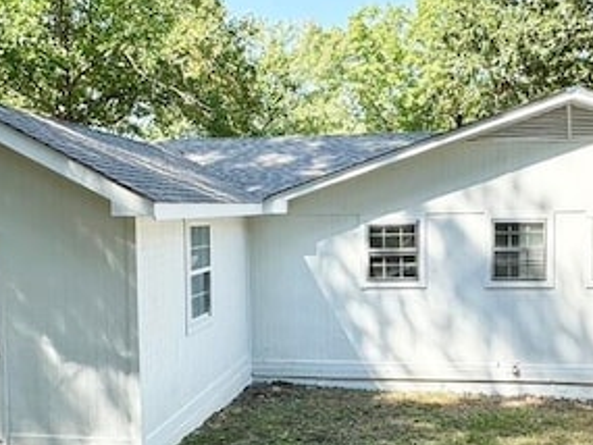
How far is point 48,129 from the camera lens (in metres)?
7.83

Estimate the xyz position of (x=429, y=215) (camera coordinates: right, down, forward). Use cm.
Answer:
(189, -10, 1019)

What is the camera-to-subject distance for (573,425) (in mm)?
8356

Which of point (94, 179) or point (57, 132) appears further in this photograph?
point (57, 132)

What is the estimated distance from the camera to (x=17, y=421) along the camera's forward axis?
720 cm

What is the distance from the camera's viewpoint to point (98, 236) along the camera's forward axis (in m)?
6.99

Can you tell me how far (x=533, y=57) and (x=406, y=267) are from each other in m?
6.06

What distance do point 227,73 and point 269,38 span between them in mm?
10260

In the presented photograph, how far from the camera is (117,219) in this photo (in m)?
6.94

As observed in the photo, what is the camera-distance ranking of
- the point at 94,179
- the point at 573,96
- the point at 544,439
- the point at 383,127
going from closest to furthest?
the point at 94,179 → the point at 544,439 → the point at 573,96 → the point at 383,127

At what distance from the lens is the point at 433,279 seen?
33.4ft

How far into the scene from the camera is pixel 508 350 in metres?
9.96

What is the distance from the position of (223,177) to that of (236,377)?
3212mm

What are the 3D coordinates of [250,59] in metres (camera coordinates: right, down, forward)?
(-1.69, -6.11, 27.59)

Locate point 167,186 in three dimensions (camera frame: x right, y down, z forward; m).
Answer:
(-1.37, -0.38, 7.81)

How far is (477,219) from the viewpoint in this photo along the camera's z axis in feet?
32.9

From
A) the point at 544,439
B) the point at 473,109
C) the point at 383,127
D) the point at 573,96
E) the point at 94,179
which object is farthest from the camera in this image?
the point at 383,127

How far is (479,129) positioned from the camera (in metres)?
9.77

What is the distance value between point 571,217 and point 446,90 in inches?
296

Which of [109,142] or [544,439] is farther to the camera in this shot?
[109,142]

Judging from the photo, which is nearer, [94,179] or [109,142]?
[94,179]

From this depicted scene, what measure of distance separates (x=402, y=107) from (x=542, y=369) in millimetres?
22378

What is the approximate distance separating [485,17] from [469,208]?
6610 mm
